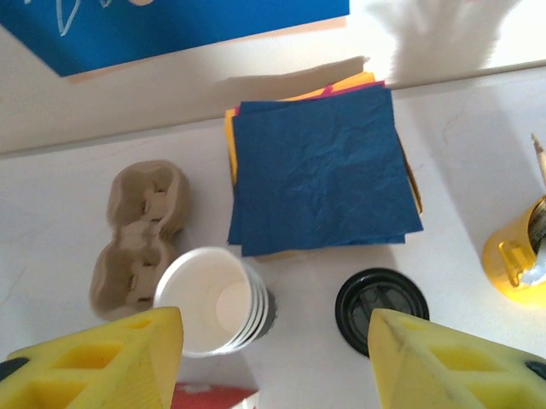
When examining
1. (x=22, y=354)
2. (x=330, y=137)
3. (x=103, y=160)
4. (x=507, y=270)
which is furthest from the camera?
(x=103, y=160)

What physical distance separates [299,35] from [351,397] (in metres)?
0.43

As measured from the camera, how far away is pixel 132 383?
0.06 meters

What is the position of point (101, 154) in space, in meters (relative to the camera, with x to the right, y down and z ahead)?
(-0.298, -0.088, 0.587)

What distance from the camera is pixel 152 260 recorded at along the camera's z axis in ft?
1.44

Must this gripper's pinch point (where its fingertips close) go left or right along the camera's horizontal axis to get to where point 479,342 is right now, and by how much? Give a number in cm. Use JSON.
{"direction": "right", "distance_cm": 4.4}

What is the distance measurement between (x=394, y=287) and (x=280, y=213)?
14.7cm

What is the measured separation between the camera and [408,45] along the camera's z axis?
43.7 centimetres

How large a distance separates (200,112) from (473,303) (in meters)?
0.48

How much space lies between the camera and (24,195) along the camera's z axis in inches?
23.50

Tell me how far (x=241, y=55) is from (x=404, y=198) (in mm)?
284

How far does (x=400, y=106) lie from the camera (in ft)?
1.58

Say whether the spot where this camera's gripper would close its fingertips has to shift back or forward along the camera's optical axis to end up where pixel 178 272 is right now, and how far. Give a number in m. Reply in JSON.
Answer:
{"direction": "forward", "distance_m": 0.207}

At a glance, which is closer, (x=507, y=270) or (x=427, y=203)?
(x=507, y=270)

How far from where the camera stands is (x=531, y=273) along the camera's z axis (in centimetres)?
27.8

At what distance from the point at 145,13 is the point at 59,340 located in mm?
425

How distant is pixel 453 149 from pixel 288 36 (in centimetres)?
26.2

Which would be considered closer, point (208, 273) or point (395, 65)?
point (208, 273)

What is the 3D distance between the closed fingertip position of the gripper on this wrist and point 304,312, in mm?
332

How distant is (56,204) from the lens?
1.871 ft

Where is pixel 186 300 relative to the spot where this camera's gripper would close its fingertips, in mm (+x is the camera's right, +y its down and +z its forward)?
(-83, 59, 228)

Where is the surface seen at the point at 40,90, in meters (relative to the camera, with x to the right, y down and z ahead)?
(-0.357, -0.176, 0.513)

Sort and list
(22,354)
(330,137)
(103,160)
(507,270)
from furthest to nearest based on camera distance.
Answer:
1. (103,160)
2. (330,137)
3. (507,270)
4. (22,354)

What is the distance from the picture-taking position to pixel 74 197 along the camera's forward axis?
22.30 inches

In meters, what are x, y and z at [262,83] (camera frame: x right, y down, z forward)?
(-0.013, -0.181, 0.502)

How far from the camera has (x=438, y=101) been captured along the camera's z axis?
1.554 feet

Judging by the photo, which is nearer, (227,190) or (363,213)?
(363,213)
